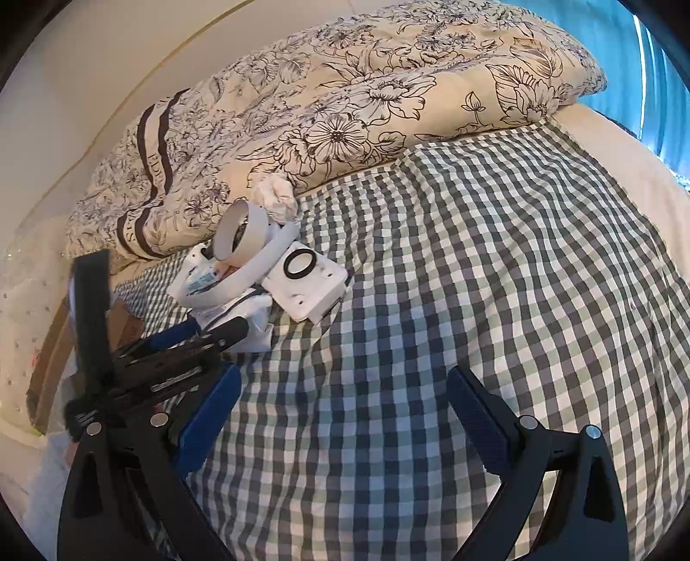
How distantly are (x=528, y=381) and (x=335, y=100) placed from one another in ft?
1.42

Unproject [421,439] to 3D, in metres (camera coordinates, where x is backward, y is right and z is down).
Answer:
(-0.146, 0.049, 0.095)

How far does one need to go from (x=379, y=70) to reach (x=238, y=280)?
17.21 inches

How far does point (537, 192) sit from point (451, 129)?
16.0cm

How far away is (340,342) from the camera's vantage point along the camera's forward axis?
20.4 centimetres

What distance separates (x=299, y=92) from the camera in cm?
42.8

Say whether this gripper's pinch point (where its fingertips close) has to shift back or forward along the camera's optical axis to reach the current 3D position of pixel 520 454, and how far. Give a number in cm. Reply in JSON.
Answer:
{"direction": "back", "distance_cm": 7.6}

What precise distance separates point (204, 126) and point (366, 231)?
609mm

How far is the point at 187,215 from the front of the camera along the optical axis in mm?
410

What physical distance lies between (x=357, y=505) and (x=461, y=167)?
326mm

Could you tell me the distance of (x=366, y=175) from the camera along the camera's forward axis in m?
0.33

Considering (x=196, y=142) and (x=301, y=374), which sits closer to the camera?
(x=301, y=374)

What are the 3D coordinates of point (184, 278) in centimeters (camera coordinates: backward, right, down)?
(-35.5, -24.6, -1.8)

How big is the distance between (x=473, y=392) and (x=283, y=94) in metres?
0.61

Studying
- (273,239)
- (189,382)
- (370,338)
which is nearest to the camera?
(189,382)

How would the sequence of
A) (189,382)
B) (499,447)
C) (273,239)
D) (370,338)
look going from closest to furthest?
(499,447)
(189,382)
(370,338)
(273,239)

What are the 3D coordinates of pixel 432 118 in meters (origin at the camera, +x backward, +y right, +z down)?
(-0.287, 0.116, -0.227)

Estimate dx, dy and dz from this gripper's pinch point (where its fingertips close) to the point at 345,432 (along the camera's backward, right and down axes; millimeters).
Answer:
(-36, -1, 62)

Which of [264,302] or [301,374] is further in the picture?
[264,302]

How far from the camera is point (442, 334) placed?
179mm

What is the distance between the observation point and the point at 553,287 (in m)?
0.15

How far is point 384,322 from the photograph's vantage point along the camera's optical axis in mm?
202

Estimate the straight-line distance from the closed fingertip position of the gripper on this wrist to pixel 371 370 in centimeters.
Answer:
6.2

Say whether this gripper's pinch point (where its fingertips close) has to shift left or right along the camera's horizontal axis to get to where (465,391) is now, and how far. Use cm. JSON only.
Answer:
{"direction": "right", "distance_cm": 4.6}

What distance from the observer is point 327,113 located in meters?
0.33

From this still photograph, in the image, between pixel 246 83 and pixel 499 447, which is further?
pixel 246 83

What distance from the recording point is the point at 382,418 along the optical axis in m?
0.16
